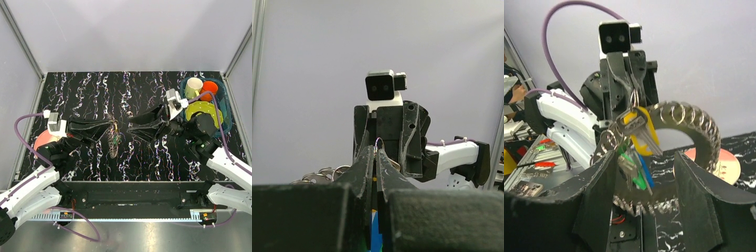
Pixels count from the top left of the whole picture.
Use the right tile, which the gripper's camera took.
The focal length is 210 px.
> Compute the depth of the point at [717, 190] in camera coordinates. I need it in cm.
7.4 centimetres or so.
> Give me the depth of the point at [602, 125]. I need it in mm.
That's 262 millimetres.
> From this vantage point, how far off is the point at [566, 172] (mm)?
Approximately 851 millimetres.
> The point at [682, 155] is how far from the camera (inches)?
4.9 inches.
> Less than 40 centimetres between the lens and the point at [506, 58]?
no
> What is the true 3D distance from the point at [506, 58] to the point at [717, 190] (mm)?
About 799 millimetres apart.
